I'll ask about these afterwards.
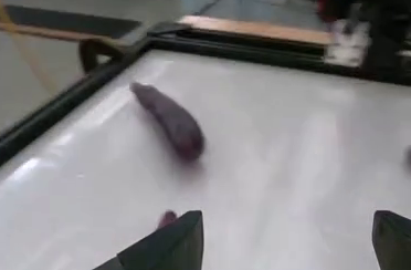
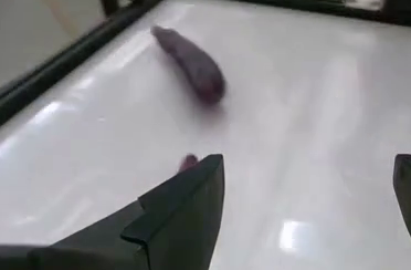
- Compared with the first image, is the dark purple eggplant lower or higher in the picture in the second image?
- Higher
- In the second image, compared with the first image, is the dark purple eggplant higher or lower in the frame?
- Higher
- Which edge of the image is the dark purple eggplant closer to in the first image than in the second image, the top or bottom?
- Bottom
